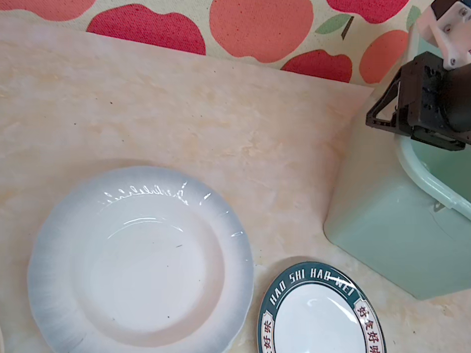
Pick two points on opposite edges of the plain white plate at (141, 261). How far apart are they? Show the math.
Actual span ≈ 20.6 cm
Edges: (38, 234), (244, 318)
Span in the image = √((244 - 38)² + (318 - 234)²) = 222 px
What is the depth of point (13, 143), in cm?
36.2
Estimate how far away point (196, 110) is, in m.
0.50
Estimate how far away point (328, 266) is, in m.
0.45
